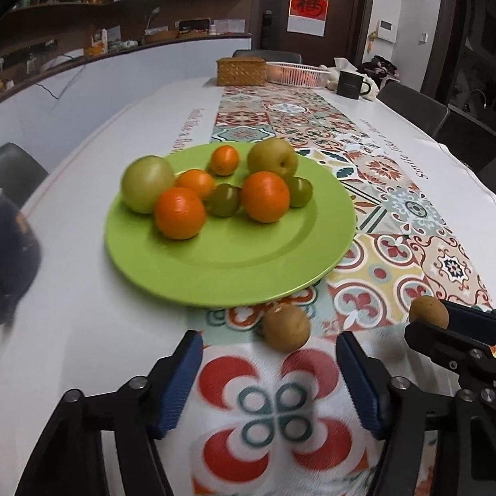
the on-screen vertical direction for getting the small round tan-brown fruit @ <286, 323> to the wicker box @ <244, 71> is up
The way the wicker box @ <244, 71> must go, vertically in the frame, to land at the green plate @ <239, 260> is down.
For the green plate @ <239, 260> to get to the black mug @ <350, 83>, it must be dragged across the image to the right.
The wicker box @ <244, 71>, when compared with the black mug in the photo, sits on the left.
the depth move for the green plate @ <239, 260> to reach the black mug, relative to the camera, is farther
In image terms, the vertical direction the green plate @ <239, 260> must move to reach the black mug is up.
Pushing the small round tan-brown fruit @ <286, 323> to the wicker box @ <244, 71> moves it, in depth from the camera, farther
